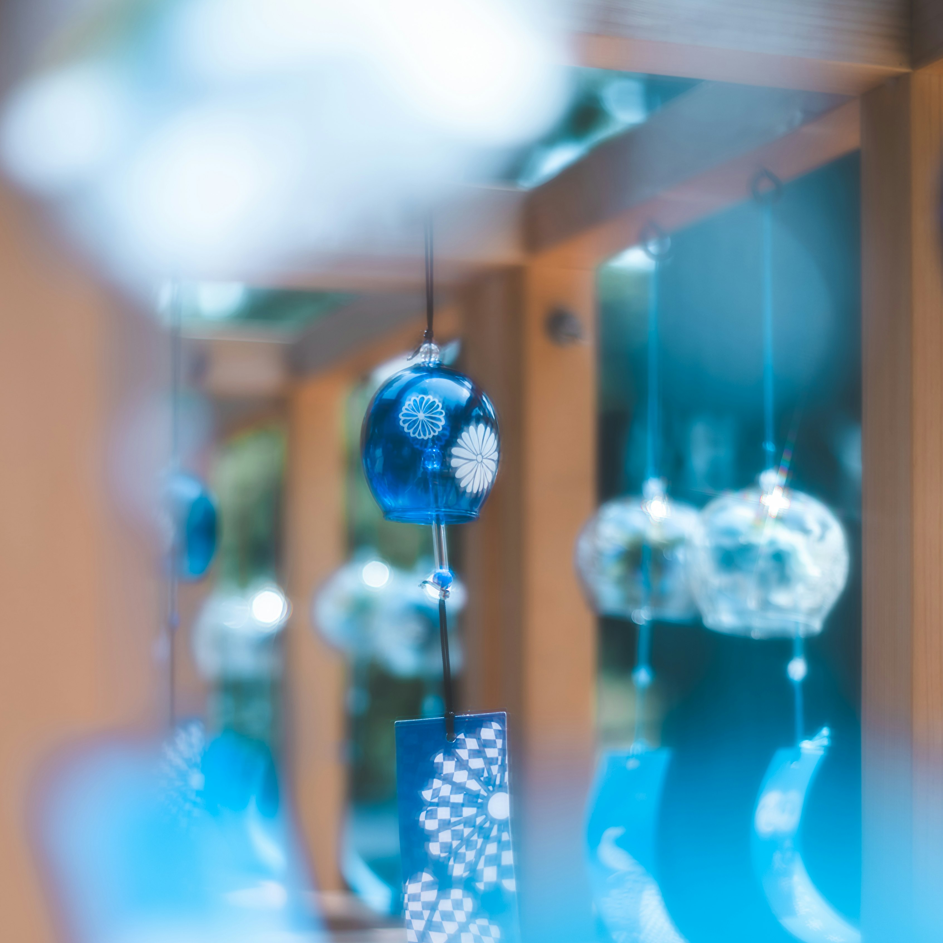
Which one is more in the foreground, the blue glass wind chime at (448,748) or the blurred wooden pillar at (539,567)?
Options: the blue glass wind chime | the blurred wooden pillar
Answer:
the blue glass wind chime
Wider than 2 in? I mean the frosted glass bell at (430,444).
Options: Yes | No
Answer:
Yes
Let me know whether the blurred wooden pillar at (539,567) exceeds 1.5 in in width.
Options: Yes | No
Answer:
Yes
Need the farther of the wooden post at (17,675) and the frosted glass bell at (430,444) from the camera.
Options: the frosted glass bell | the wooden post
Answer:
the frosted glass bell
